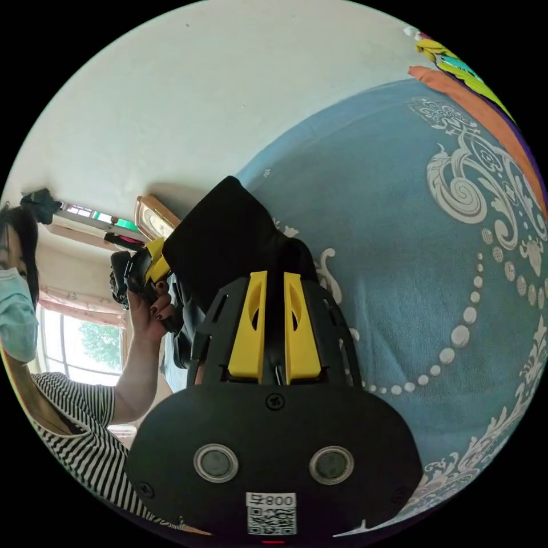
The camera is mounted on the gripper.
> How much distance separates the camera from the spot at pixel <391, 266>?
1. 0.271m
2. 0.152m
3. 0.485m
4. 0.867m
2.
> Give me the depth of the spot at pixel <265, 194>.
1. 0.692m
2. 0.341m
2.
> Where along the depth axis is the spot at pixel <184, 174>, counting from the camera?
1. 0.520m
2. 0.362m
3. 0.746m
1.
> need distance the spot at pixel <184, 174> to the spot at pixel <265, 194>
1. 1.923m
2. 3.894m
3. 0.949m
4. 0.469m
4.
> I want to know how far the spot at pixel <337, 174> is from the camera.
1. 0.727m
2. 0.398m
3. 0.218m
3.
